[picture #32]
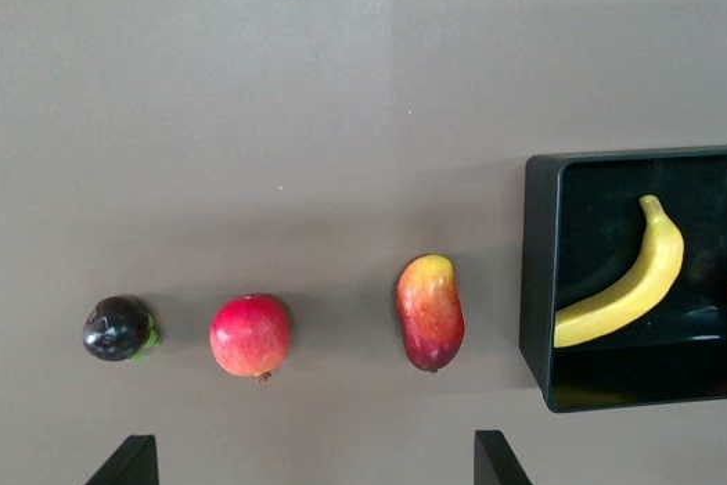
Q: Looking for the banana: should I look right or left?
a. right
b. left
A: a
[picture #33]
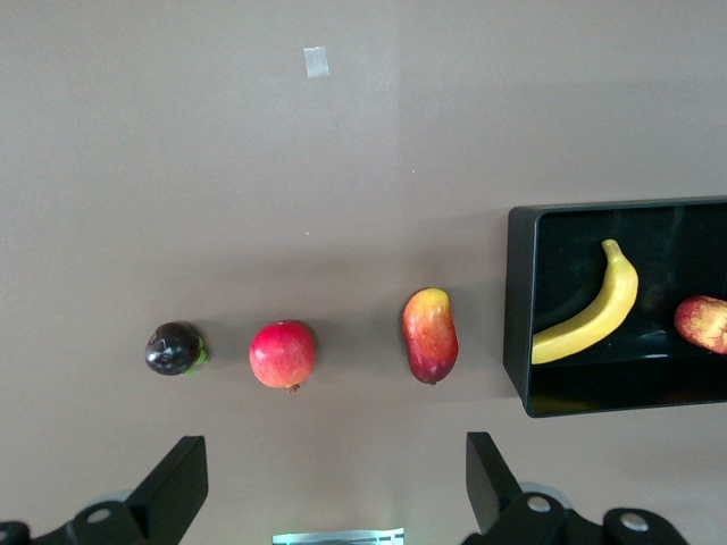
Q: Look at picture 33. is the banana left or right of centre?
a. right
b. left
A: a
